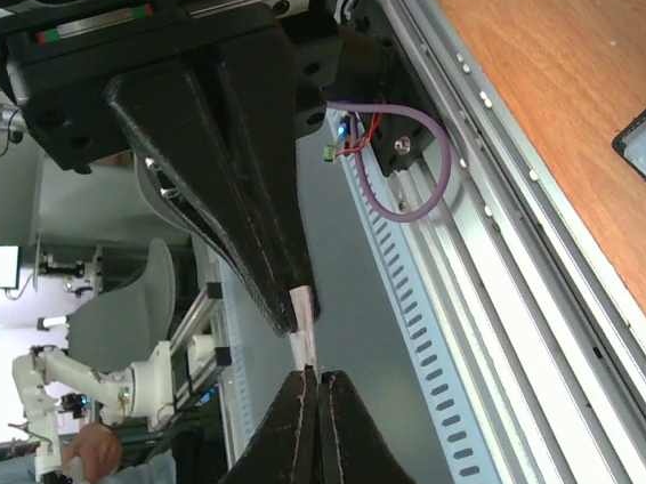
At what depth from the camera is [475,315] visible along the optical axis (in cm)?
31.3

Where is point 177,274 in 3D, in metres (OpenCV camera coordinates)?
(-0.475, 0.106, 1.457)

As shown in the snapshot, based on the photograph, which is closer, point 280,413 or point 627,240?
point 280,413

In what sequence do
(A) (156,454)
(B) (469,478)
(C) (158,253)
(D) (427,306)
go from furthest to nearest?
(C) (158,253), (A) (156,454), (D) (427,306), (B) (469,478)

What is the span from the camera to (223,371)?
28.76 inches

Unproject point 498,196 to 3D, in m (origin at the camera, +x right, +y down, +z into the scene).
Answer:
(0.117, -0.030, 0.301)

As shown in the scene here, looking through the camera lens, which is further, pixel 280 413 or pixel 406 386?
pixel 406 386

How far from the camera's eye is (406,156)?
36.8 centimetres

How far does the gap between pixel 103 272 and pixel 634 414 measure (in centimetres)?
330.2

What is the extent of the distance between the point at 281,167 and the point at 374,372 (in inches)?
12.43

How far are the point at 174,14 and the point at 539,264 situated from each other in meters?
0.247

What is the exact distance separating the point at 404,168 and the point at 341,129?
3.37 inches

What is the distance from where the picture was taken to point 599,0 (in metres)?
0.249

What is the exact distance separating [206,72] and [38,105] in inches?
1.68

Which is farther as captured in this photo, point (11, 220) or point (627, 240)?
point (11, 220)

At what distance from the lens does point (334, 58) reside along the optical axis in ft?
0.517

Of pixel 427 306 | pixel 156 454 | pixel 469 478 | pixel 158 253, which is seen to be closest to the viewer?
pixel 469 478

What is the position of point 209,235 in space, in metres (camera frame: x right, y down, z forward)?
(-0.037, -0.002, 0.147)

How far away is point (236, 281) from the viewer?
707 millimetres

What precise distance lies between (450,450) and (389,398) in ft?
0.231

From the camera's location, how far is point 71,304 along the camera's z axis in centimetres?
311.2

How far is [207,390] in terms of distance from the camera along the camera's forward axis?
31.76 inches

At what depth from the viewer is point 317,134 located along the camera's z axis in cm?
51.2
